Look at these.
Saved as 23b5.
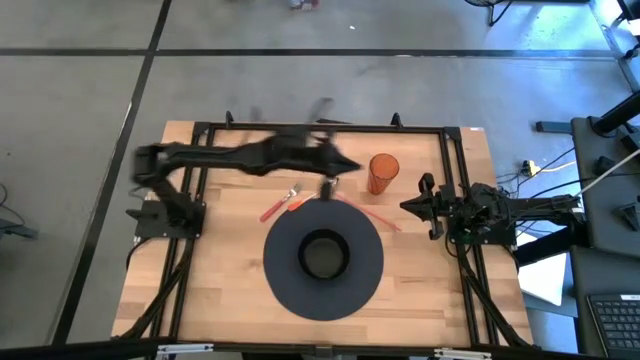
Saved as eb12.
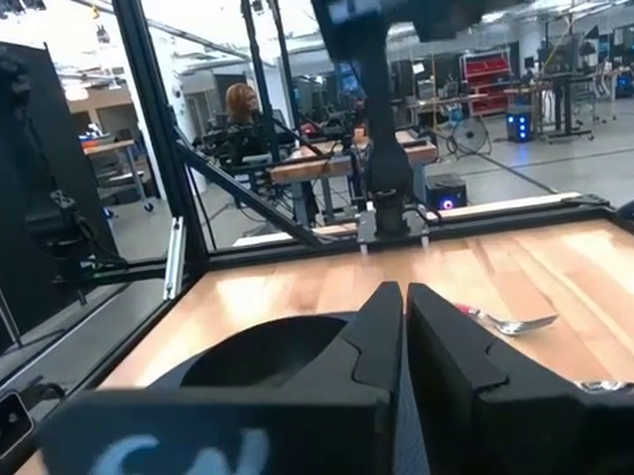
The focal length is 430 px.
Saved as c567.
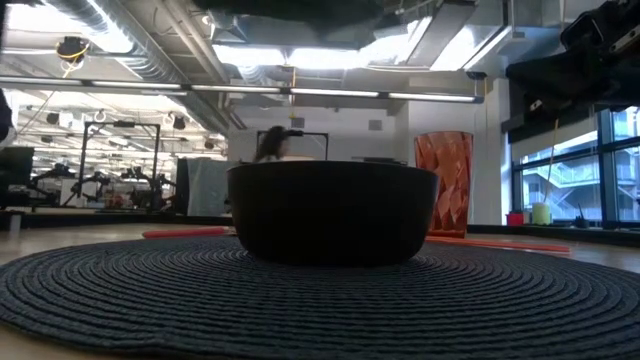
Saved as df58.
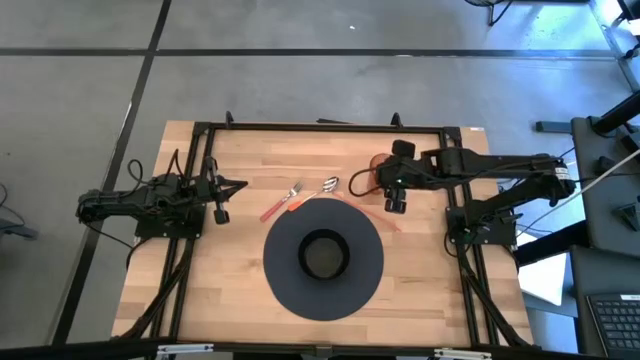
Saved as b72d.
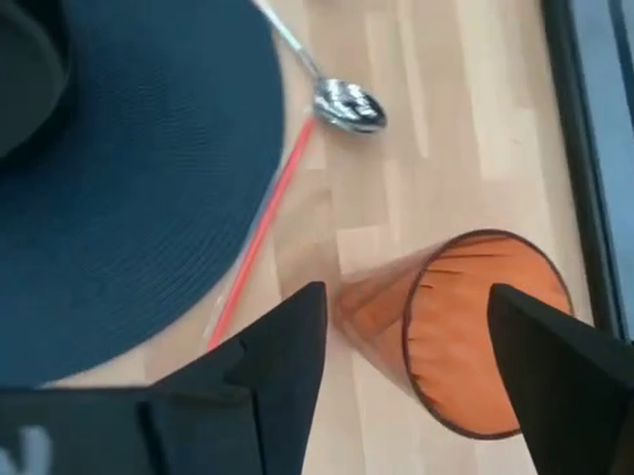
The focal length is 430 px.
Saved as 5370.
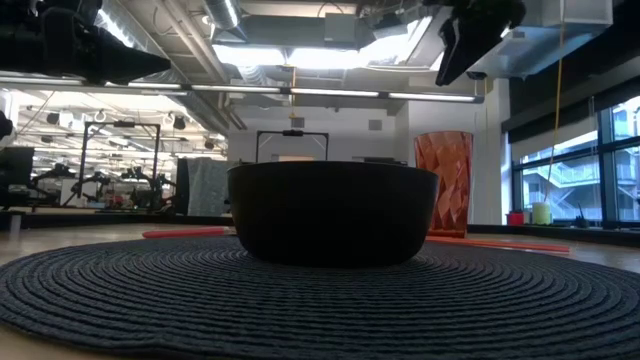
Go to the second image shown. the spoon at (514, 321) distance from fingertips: 0.368 m
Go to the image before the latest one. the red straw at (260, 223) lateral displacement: 0.087 m left
